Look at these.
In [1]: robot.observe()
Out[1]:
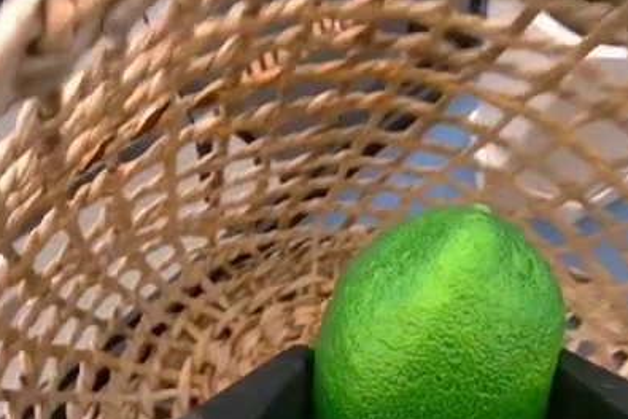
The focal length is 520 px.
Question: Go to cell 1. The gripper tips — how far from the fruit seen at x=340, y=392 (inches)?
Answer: 0.9 inches

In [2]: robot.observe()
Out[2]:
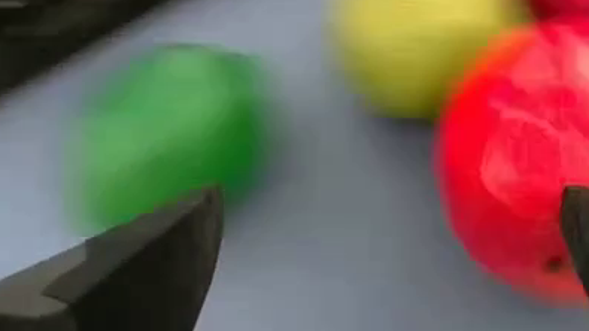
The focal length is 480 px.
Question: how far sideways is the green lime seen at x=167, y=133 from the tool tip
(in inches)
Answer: 3.0 inches left

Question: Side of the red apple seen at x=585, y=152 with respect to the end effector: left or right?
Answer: right

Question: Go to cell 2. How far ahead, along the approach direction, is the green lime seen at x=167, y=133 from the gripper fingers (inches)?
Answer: 2.5 inches

